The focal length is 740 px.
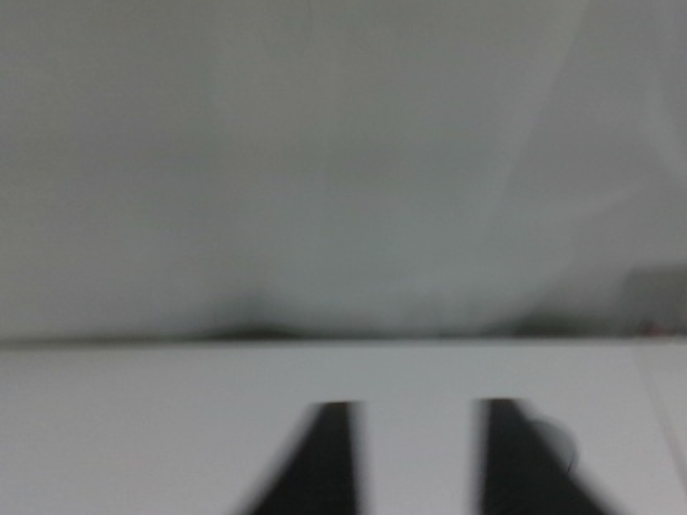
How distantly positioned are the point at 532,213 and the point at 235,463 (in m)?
0.280

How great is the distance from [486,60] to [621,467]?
30.0 cm

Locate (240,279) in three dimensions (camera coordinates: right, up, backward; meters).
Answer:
(-0.078, -0.017, -0.567)

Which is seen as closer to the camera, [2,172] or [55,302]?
[2,172]

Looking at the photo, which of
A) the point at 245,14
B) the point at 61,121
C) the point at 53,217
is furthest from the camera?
the point at 53,217

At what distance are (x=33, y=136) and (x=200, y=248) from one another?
13.3 cm

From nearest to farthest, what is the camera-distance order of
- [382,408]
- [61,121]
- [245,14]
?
[245,14], [61,121], [382,408]

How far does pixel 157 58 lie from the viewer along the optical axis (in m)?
0.431

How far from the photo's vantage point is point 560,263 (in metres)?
0.598

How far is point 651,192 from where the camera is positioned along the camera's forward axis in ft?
1.827

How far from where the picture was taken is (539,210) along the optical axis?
0.554 metres

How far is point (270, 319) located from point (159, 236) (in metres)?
0.120

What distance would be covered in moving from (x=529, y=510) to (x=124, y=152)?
1.406 ft

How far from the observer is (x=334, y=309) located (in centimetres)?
60.4

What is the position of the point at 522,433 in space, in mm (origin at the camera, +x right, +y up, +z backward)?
(24, -24, -100)

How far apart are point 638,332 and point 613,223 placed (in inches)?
6.04

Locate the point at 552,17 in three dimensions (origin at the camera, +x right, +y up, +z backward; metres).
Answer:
(0.124, 0.143, -0.439)

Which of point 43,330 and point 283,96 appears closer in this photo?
point 283,96

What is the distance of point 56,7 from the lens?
0.406 metres

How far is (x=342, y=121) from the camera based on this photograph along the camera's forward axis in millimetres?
474

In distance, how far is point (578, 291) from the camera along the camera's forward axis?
62.7cm

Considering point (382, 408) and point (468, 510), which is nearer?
point (468, 510)

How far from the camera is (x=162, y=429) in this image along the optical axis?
53.1cm
